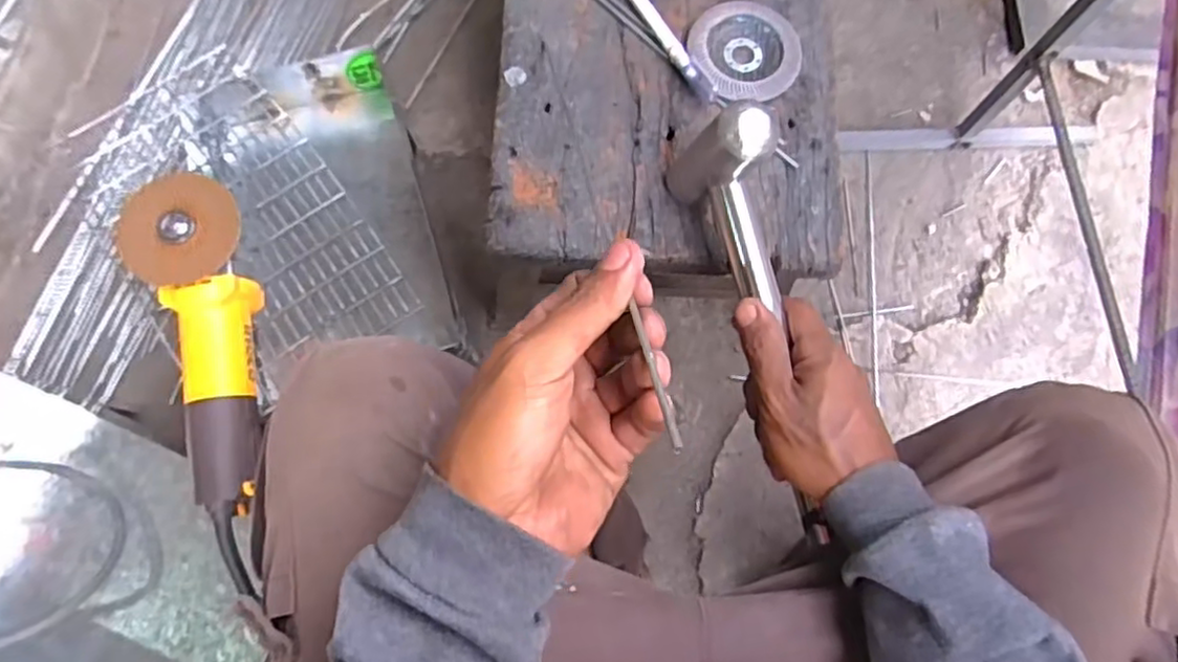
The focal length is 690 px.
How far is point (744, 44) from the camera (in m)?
0.497
